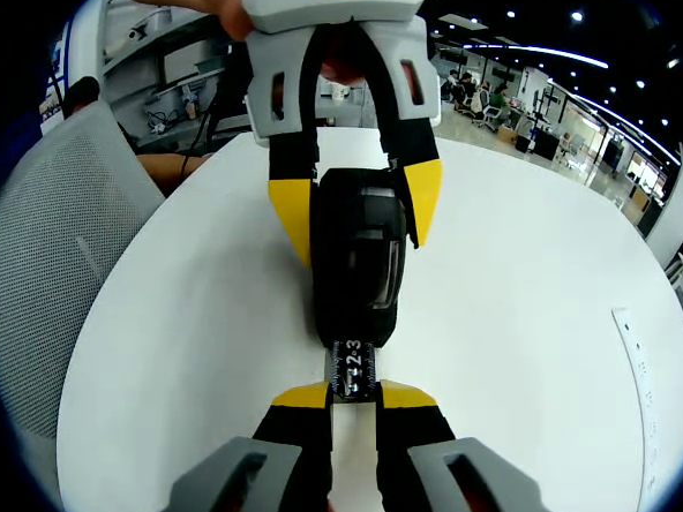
1. Depth estimate for the tape measure at pixel (362, 256), please.
a) 5.9 inches
b) 2.9 inches
c) 4.2 inches
c
2. How far is the surface at (225, 155) from where the picture was taken?
a) 22.3 inches
b) 14.7 inches
c) 9.7 inches
b
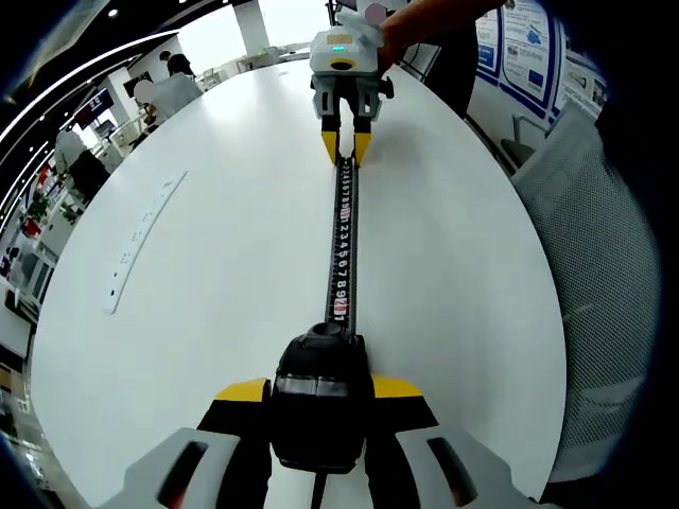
3. Depth estimate for the case at pixel (320, 398), please.
a) 3.1 inches
b) 5.4 inches
a
4. How far is the surface at (187, 265) from where the picture was taken?
a) 9.0 inches
b) 14.3 inches
a
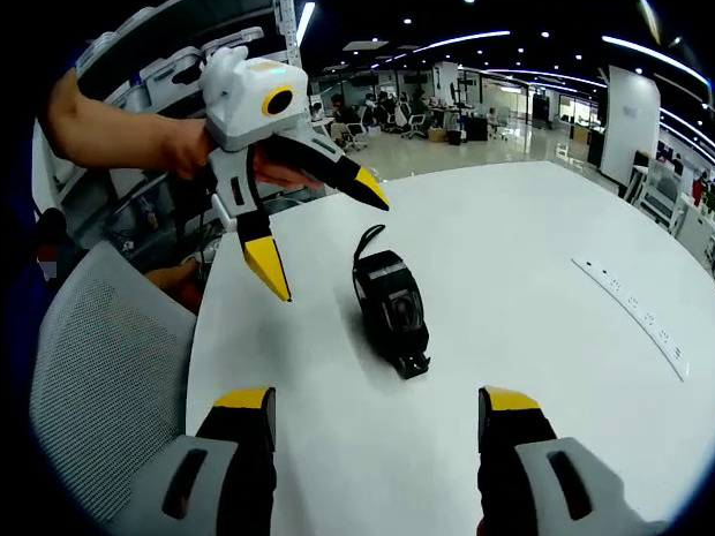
5. Depth estimate for the surface at (474, 348), please.
a) 5.1 inches
b) 8.4 inches
b
6. How far is the surface at (318, 393) from where the picture was taken?
a) 4.4 inches
b) 8.2 inches
b
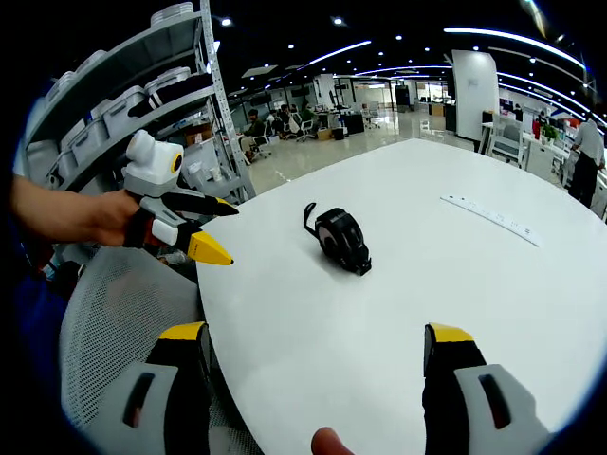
7. Depth estimate for the metal shelf rack at pixel (157, 115), please.
a) 12.1 inches
b) 24.6 inches
b
8. How far is the tape measure at pixel (341, 240) from where the picture was taken?
a) 11.7 inches
b) 8.2 inches
c) 5.8 inches
a
